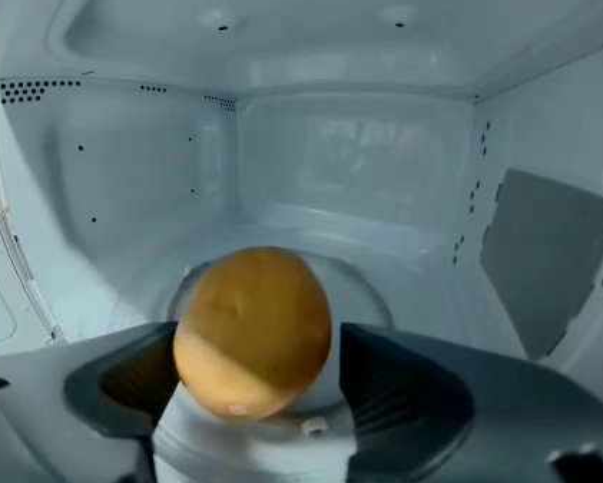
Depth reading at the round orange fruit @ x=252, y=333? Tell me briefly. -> It's about 7.0 centimeters away.
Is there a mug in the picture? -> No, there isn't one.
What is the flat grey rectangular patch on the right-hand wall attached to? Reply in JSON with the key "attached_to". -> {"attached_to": "the inside wall of a microwave"}
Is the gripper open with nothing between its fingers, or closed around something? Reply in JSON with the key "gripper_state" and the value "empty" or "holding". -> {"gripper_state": "holding"}
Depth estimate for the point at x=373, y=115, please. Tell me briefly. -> It's roughly 21.9 centimeters from the lens.
